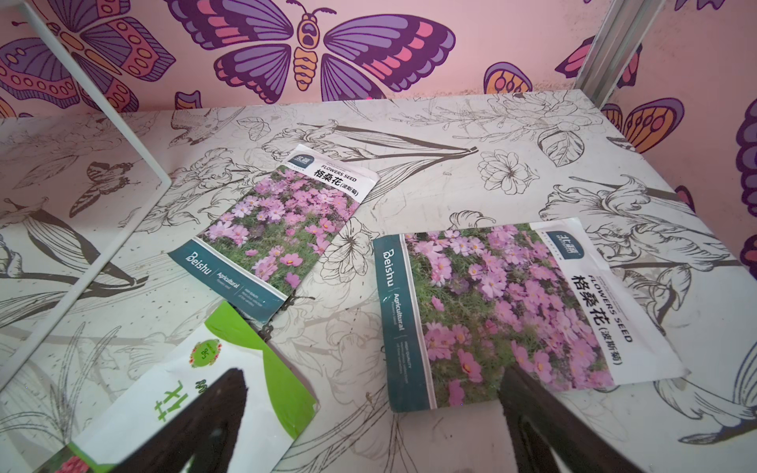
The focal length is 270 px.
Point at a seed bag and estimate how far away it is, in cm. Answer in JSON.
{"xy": [493, 298], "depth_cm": 18.6}
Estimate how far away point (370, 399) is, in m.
0.161
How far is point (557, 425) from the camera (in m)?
0.068
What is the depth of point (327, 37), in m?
0.363
